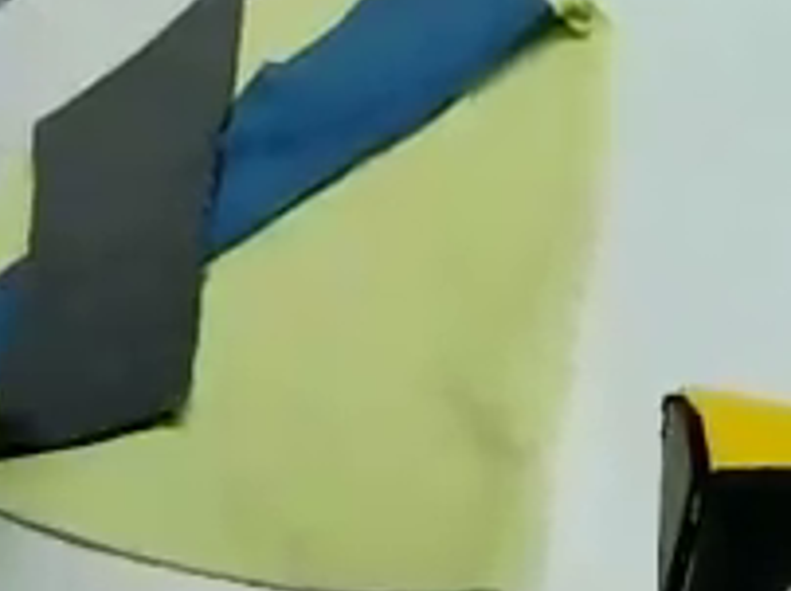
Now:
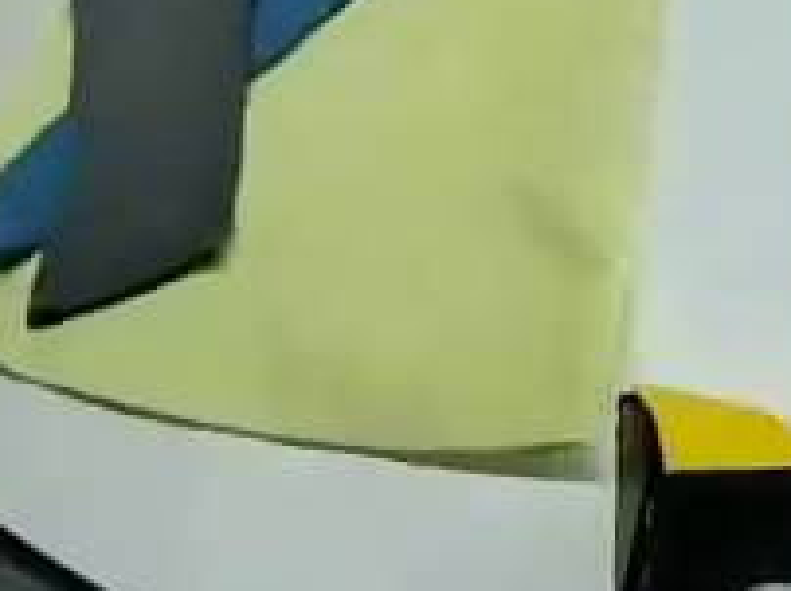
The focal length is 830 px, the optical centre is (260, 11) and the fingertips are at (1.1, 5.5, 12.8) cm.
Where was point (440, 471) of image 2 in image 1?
out of view
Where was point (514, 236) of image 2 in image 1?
[450, 427]
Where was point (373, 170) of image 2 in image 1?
[324, 354]
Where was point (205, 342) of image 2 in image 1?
[162, 491]
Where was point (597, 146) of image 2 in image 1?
[528, 356]
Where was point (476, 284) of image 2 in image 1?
[416, 462]
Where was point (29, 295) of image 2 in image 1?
out of view
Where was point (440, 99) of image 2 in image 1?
[388, 297]
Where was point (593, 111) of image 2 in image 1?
[525, 322]
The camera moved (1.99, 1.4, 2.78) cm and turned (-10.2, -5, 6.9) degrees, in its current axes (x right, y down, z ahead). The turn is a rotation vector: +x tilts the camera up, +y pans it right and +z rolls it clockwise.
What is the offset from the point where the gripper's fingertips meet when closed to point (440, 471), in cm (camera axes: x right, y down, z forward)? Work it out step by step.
In image 1: out of view, so can't triangulate
Depth ≈ 14.0 cm
Right of the camera ≈ 3.5 cm
Down from the camera ≈ 8.9 cm
Offset = (right, down, depth) - fingertips = (3.5, 8.9, 14.0) - (1.1, 5.5, 12.8) = (2.4, 3.4, 1.2) cm
Between the fingers? no
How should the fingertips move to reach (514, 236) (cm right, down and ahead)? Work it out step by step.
In image 1: (450, 427)
Lens distortion: too large to triangulate
Depth ≈ 17.2 cm
Right of the camera ≈ 5.6 cm
Down from the camera ≈ 5.0 cm
Offset = (right, down, depth) - fingertips = (5.6, 5.0, 17.2) - (1.1, 5.5, 12.8) = (4.5, -0.5, 4.4) cm
Between the fingers? no
